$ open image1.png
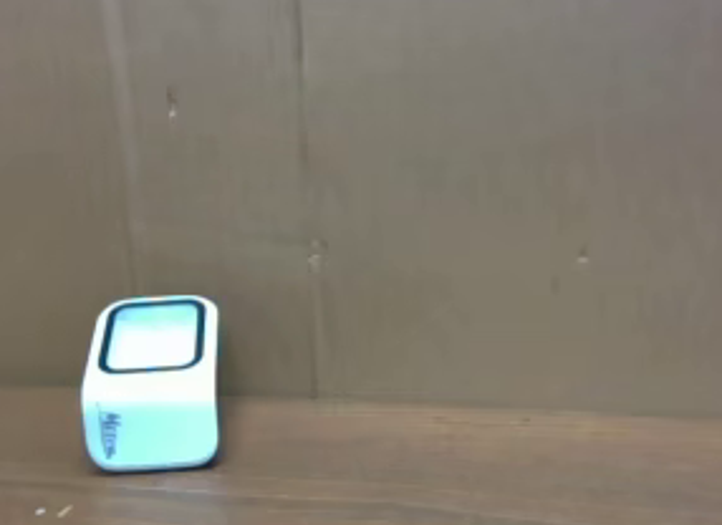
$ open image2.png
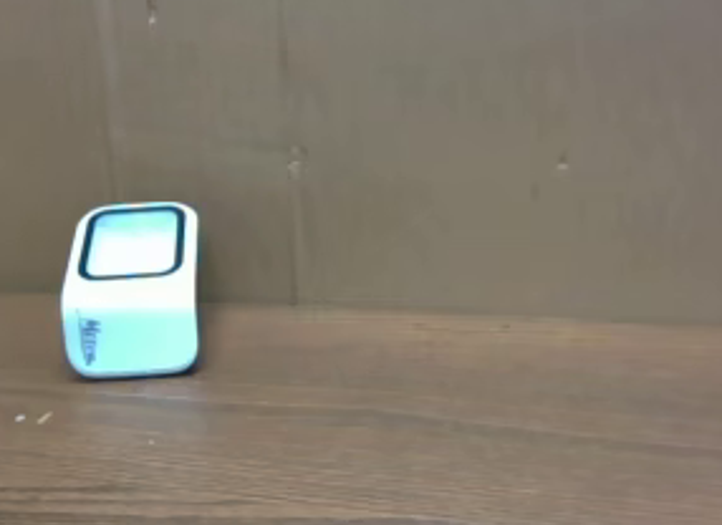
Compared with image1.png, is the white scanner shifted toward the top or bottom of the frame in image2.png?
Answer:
Top.
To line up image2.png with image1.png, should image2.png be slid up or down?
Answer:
Down.
